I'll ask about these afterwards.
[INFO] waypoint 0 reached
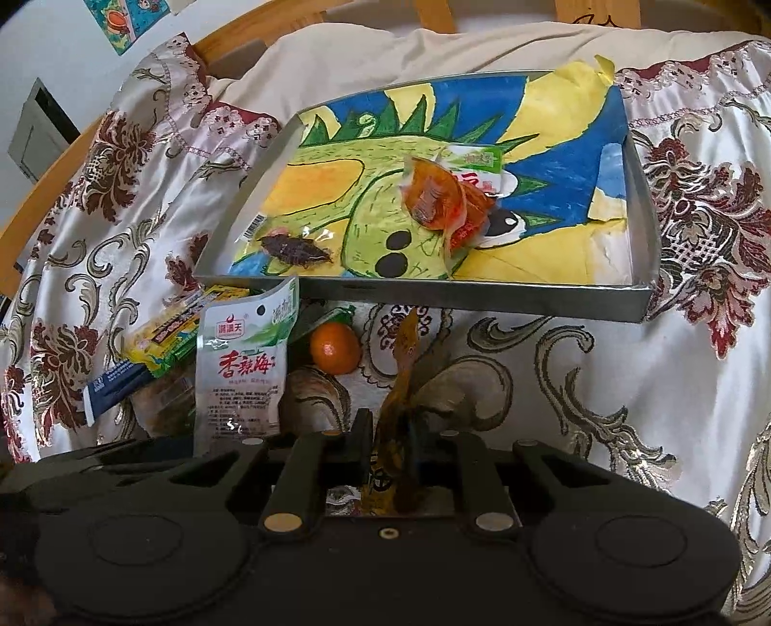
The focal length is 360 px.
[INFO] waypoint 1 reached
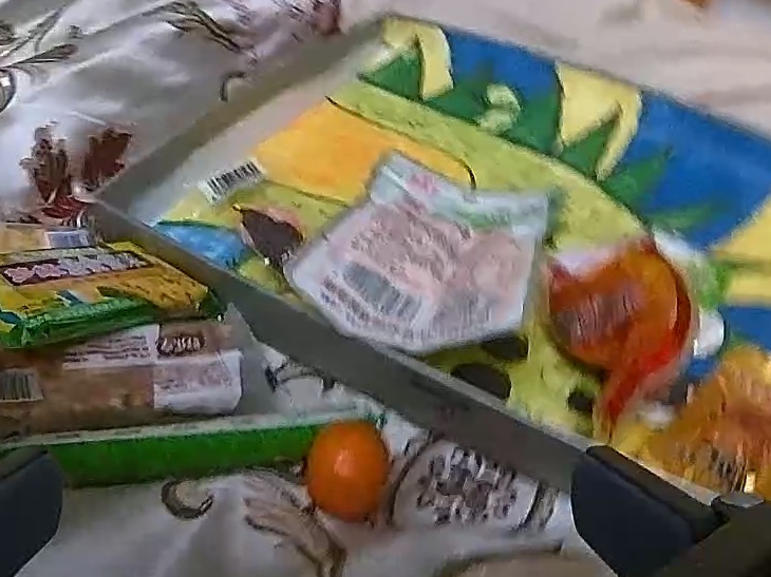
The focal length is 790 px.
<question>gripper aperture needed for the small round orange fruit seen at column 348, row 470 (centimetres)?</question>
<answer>2.9 centimeters</answer>
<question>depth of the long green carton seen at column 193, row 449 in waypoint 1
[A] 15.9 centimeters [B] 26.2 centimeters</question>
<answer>[B]</answer>
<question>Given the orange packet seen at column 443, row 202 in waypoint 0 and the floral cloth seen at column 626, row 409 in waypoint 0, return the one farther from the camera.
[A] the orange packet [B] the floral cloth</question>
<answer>[A]</answer>
